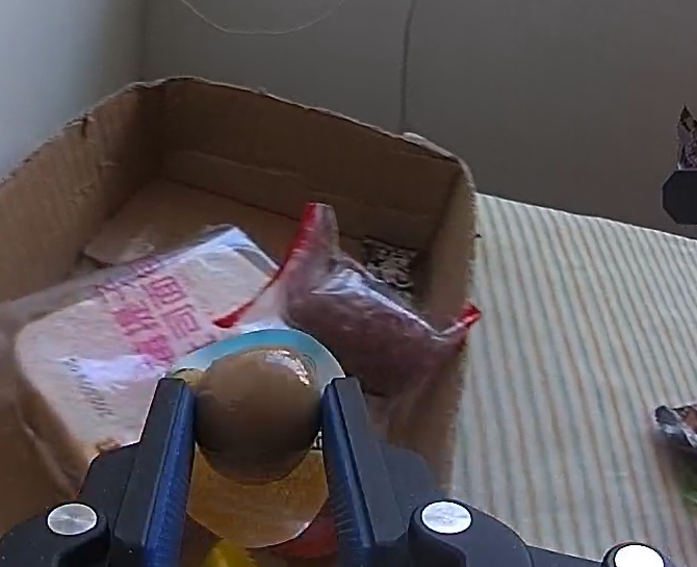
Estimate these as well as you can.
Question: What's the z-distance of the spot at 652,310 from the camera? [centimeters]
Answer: Looks like 35.0 cm.

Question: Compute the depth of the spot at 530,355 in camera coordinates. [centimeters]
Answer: It's about 29.9 cm away.

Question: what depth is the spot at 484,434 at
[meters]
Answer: It's 0.259 m away.

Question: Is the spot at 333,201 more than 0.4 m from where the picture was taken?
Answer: No.

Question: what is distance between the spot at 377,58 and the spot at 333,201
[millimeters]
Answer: I'd say 408 mm.

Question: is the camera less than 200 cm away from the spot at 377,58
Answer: Yes.

